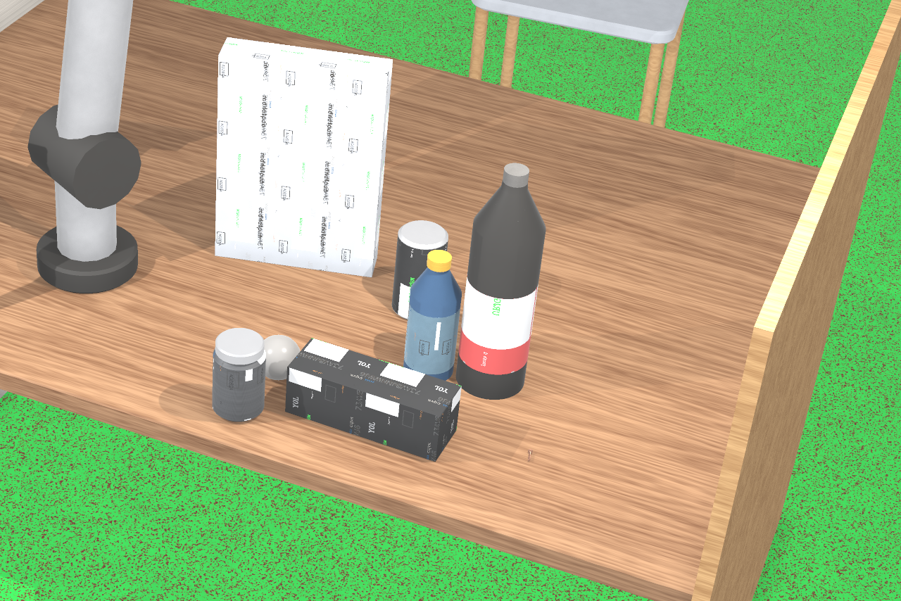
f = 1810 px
What's the as-the-crow-flies distance from the bottle at pixel <501, 290> to pixel <674, 422>, in cm? The real-world distance between the bottle at pixel <501, 290> and pixel <674, 422> is approximately 29 centimetres.
What's the as-the-crow-flies distance from the jar at pixel <238, 374> to the ball at pixel <279, 355>, in cm? The real-world distance between the jar at pixel <238, 374> and the ball at pixel <279, 355> is approximately 10 centimetres.
What's the as-the-crow-flies distance from the box at pixel <300, 155> to pixel <265, 166>, in cm? The real-world distance between the box at pixel <300, 155> and pixel <265, 166> is approximately 5 centimetres.
What's the as-the-crow-flies distance from pixel <840, 200> to pixel <728, 280>, in cm? The real-world distance between pixel <840, 200> and pixel <728, 280> is approximately 31 centimetres.
What's the as-the-crow-flies distance from pixel <764, 217> to pixel <252, 572>, in cm? The real-world distance between pixel <764, 217> and pixel <252, 572> is approximately 103 centimetres.
If I'm looking through this camera, how far away is the box at pixel <300, 155>, in cm? As far as I can tell, the box at pixel <300, 155> is 237 centimetres from the camera.
Along the viewing direction, how far away is the bottle at pixel <501, 290>, in cm? The depth of the bottle at pixel <501, 290> is 218 centimetres.
